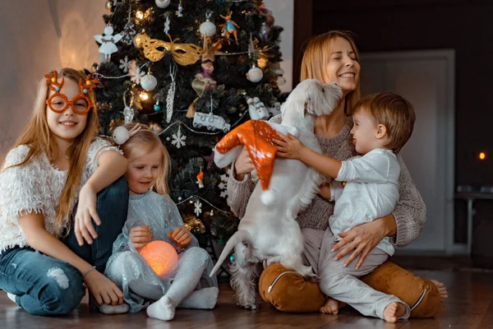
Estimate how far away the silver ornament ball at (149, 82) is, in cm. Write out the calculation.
Edges: (149, 73), (149, 91)
Physical span ≈ 8.7 cm
Span in pixels = 91 − 73 = 18 px
Focal length ≈ 640 px
Distance = focal length × physical span / span in pixels = 640 × 8.7 / 18 = 309.3 cm
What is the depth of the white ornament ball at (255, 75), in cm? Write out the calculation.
Edges: (246, 74), (263, 74)
Physical span ≈ 8.4 cm
Span in pixels = 263 − 246 = 17 px
Distance = focal length × physical span / span in pixels = 640 × 8.4 / 17 = 316.2 cm
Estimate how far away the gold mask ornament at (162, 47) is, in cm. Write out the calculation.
Edges: (134, 42), (201, 56)
Physical span ≈ 33.2 cm
Span in pixels = √((201 − 134)² + (56 − 42)²) = 68 px
Distance = focal length × physical span / span in pixels = 640 × 33.2 / 68 = 312.5 cm
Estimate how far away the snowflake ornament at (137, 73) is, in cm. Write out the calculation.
Edges: (128, 63), (140, 79)
Physical span ≈ 10.2 cm
Span in pixels = √((140 − 128)² + (79 − 63)²) = 20 px
Distance = focal length × physical span / span in pixels = 640 × 10.2 / 20 = 326.4 cm
